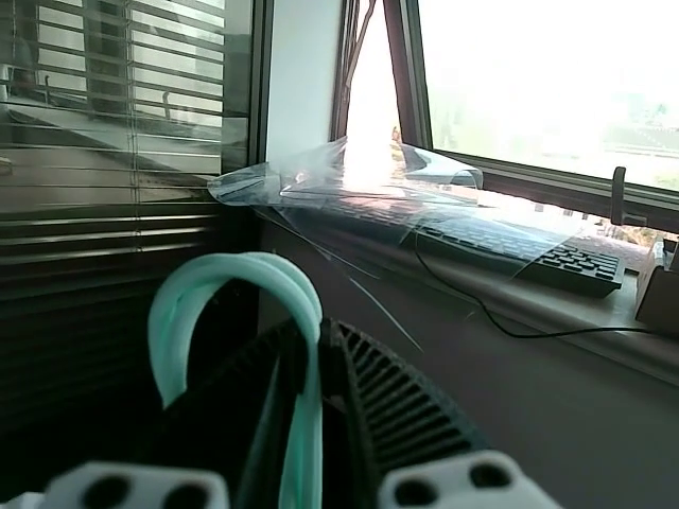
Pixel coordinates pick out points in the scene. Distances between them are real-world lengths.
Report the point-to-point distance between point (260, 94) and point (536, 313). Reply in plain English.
54 cm or so.

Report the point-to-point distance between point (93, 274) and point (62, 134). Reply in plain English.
20 cm or so.

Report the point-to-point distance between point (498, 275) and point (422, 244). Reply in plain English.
10 cm or so.

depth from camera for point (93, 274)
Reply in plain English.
I'd say 69 cm.

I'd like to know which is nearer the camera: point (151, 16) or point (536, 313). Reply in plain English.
The closer one is point (536, 313).

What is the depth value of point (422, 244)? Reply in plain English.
The depth is 60 cm.

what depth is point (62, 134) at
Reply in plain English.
About 62 cm from the camera.

